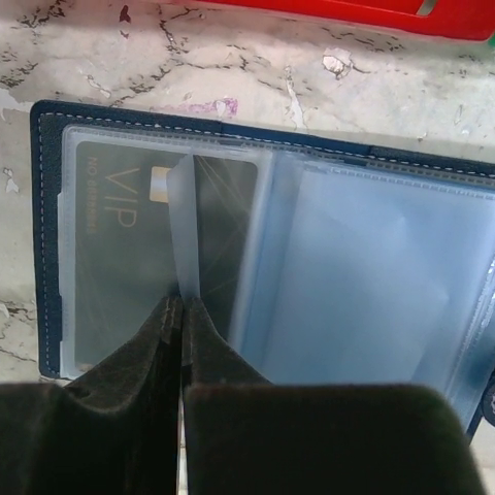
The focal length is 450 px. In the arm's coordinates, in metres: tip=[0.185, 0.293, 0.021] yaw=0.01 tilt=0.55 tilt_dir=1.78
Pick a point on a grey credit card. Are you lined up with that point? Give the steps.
Grey credit card: at (125, 265)
Where the gripper would land: (188, 294)
Gap right in the image ≈ -0.021 m
Gap up in the image ≈ 0.012 m
Image right, in the arm's axes = (cos(yaw), sin(yaw)) = (cos(0.01), sin(0.01)) = (1.000, 0.010)
Image up, in the arm's axes = (-sin(yaw), cos(yaw)) = (-0.010, 1.000)
Move = gap right · image right + gap up · image up = -0.021 · (1.000, 0.010) + 0.012 · (-0.010, 1.000) = (-0.021, 0.012) m
Target = tip + move = (0.185, 0.293) + (-0.021, 0.012) = (0.164, 0.305) m
Length of the move = √((-0.021)² + 0.012²) = 0.024 m
Lined up (within 0.02 m)? 0.024 ≥ 0.02, so no
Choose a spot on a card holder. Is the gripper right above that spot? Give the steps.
Card holder: at (377, 250)
Where the gripper would land: (188, 294)
Gap right in the image ≈ 0.060 m
Gap up in the image ≈ 0.021 m
Image right, in the arm's axes = (cos(yaw), sin(yaw)) = (cos(0.01), sin(0.01)) = (1.000, 0.010)
Image up, in the arm's axes = (-sin(yaw), cos(yaw)) = (-0.010, 1.000)
Move = gap right · image right + gap up · image up = 0.060 · (1.000, 0.010) + 0.021 · (-0.010, 1.000) = (0.060, 0.022) m
Target = tip + move = (0.185, 0.293) + (0.060, 0.022) = (0.245, 0.315) m
Length of the move = √(0.060² + 0.022²) = 0.064 m
Lined up (within 0.02 m)? 0.064 ≥ 0.02, so no
